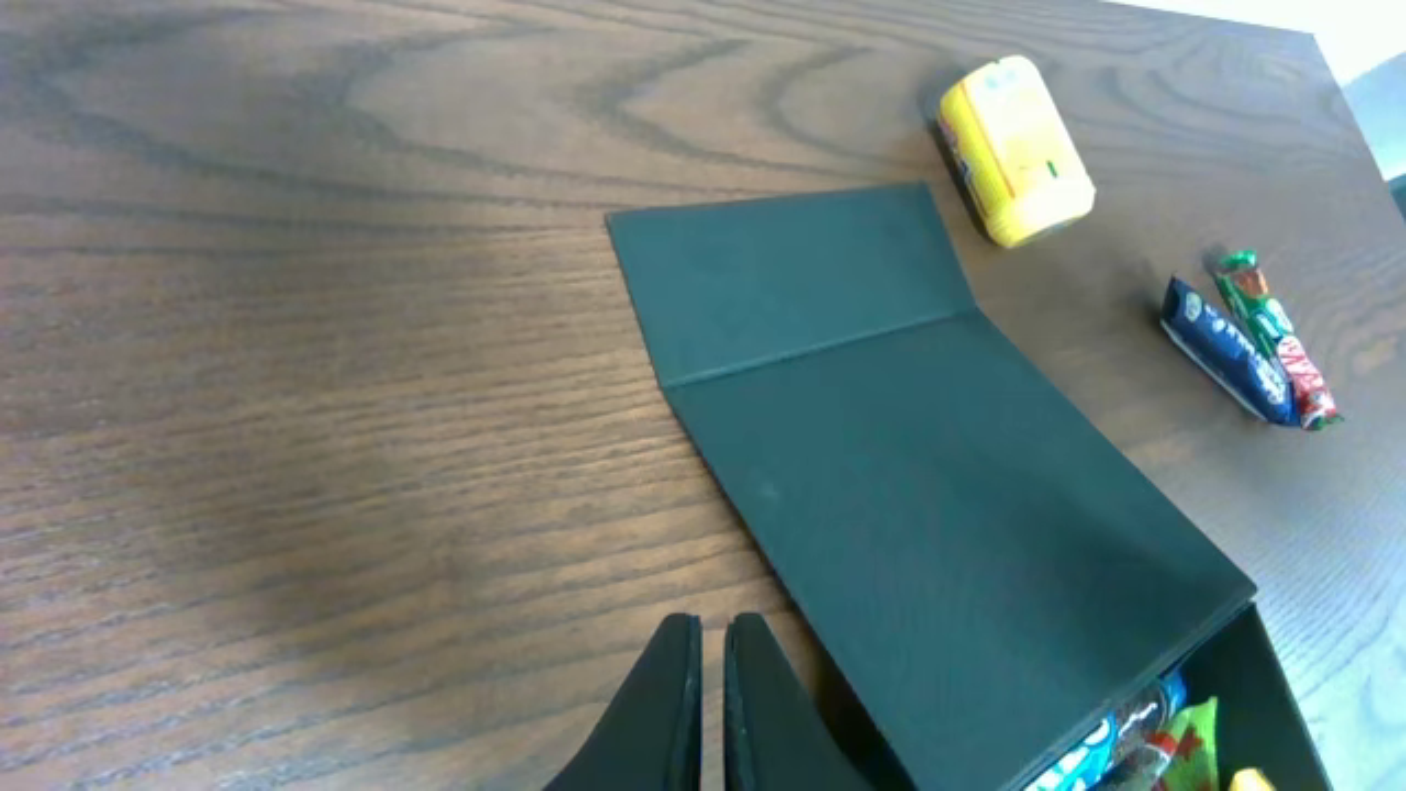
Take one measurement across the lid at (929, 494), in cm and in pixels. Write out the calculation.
Actual size ≈ 25.3 cm
Edge pixels: (698, 208), (1105, 710)
Size in pixels = √((1105 - 698)² + (710 - 208)²) = 646 px
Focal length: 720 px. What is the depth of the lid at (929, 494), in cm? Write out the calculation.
Depth = focal length × actual size / size in pixels = 720 × 25.3 / 646 = 28.2 cm
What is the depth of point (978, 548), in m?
0.276
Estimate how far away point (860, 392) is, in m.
0.321
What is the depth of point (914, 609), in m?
0.250
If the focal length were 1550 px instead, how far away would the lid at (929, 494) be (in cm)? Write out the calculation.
Depth = focal length × actual size / size in pixels = 1550 × 25.3 / 646 = 60.7 cm
